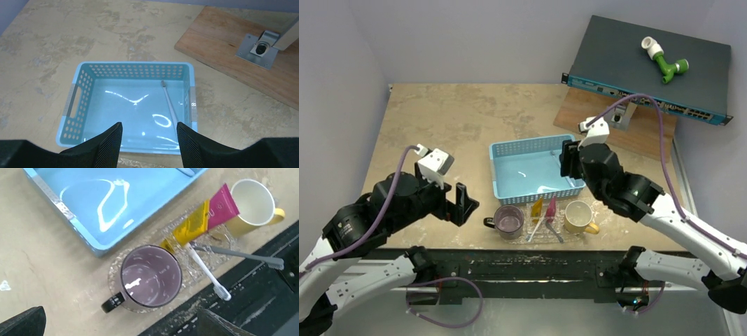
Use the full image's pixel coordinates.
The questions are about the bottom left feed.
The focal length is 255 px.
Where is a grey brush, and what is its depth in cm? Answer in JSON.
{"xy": [242, 255], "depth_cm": 37.3}
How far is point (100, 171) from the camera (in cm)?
46.9
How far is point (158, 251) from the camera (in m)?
0.370
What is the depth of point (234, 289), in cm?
48.1
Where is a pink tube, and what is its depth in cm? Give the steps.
Location: (222, 207)
Edges: (212, 197), (225, 222)
Apparent span = √((225 − 212)² + (222 − 197)²) = 28 px
Actual span ≈ 4.0 cm
Distance = focal length × actual span ÷ apparent span = 255 × 4.0 ÷ 28 = 36.4 cm
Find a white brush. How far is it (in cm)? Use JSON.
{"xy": [207, 272], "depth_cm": 37.0}
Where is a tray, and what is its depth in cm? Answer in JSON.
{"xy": [229, 238], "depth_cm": 40.1}
